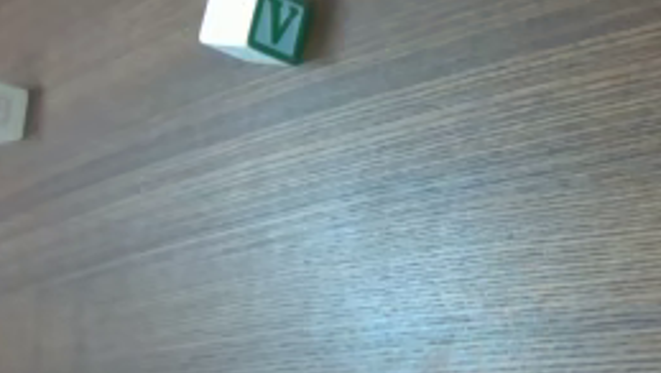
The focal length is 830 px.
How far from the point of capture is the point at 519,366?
271 mm

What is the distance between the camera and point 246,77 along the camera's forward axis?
38.6 centimetres

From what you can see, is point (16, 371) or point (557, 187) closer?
point (557, 187)

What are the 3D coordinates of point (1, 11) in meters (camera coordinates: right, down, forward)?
(-0.198, -0.107, 0.545)

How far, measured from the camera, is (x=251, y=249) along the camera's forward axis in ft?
1.193

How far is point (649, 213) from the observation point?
251 millimetres

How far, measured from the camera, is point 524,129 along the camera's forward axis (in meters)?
0.286

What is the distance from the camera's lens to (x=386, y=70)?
1.091 ft

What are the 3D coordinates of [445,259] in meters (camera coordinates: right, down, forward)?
(0.043, 0.026, 0.298)

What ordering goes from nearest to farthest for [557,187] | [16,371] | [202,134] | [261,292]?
[557,187] < [261,292] < [202,134] < [16,371]

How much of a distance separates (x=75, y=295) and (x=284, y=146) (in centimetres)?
15.1

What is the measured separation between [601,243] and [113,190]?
262 millimetres

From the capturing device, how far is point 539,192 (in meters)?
0.277

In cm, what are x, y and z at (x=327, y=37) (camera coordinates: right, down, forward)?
(0.1, -6.3, 35.7)

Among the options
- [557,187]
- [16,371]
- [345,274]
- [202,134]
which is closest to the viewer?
[557,187]

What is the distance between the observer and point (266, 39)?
0.353 m

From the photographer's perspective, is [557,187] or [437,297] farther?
[437,297]

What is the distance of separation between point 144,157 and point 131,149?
0.038 feet

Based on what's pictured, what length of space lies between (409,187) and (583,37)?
8.6cm

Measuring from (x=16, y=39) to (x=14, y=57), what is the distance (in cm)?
1.2

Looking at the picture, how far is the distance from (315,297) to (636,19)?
163 millimetres

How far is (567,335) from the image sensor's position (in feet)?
0.859

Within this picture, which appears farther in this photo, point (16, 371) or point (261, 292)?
point (16, 371)
